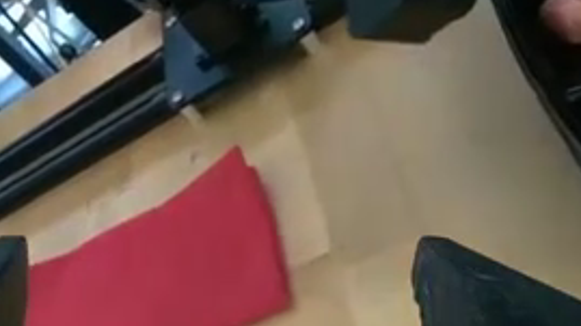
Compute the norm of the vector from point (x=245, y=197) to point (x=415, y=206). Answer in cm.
10.6 centimetres.
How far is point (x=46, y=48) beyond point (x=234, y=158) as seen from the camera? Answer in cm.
174.9 centimetres.
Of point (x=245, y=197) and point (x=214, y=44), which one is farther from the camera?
Point (x=214, y=44).
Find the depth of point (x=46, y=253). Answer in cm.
54.6 centimetres.
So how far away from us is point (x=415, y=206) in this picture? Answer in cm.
40.3 centimetres.
